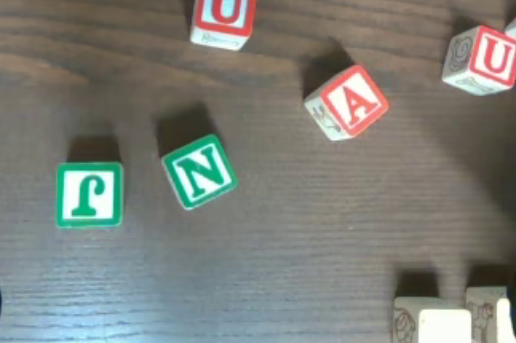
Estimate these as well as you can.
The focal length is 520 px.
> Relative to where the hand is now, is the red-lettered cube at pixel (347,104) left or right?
Right.
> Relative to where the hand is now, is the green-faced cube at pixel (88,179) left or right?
Left.
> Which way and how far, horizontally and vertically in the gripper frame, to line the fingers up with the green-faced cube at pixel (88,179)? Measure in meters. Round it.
0.08 m left; 0.07 m down.
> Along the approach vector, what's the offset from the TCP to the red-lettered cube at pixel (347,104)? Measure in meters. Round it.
0.18 m.
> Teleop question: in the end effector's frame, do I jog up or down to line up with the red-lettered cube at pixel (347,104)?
Down.
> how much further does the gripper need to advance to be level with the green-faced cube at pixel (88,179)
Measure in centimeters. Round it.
13 cm.
